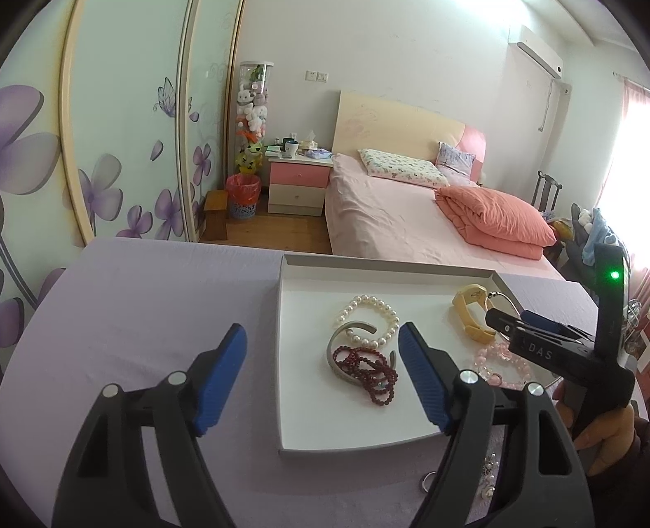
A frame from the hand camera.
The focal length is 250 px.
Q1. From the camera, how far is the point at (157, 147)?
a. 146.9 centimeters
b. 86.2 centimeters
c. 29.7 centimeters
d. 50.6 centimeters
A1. b.

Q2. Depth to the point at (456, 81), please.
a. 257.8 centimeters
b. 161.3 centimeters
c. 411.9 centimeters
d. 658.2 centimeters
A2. b.

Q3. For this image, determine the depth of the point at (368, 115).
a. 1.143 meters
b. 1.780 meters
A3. b.

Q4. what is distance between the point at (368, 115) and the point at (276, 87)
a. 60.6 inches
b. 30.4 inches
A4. b.

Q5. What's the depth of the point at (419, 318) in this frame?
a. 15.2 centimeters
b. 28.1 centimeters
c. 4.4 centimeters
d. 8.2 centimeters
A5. b.

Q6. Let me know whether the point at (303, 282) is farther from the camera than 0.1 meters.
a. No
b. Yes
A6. b.

